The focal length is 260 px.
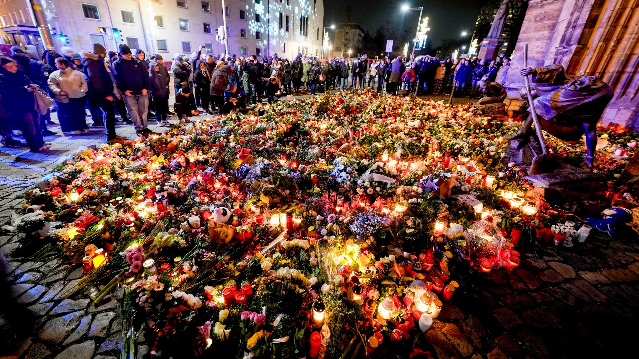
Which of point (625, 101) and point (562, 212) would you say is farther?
point (625, 101)

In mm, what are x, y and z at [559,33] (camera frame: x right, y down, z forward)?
(8161, -4976, 8727)

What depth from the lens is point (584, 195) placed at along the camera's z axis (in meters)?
4.50

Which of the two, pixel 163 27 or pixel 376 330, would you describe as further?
pixel 163 27

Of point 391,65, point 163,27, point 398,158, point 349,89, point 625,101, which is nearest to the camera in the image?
point 398,158

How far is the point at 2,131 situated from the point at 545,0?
55.3ft

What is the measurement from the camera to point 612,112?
820cm

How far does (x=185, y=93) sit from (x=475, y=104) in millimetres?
10973

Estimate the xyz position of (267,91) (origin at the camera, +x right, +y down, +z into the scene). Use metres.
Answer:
(-2.62, -4.46, 13.04)

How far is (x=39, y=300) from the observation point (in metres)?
2.76

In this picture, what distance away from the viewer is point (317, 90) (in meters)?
18.0

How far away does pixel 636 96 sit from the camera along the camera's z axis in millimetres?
7543

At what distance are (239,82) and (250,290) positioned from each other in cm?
1169

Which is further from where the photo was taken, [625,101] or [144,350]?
[625,101]

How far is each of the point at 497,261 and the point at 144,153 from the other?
7.16 meters

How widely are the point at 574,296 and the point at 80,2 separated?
120 ft

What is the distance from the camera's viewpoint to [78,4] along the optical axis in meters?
23.4

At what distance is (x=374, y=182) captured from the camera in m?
4.62

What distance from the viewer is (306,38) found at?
50.7 meters

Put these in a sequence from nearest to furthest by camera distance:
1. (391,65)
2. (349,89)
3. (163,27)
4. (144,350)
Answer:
(144,350)
(391,65)
(349,89)
(163,27)

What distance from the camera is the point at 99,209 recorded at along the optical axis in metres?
4.13

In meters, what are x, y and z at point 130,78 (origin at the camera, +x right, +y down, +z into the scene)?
(-5.09, -2.71, 6.93)

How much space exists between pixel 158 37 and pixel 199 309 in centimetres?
3626
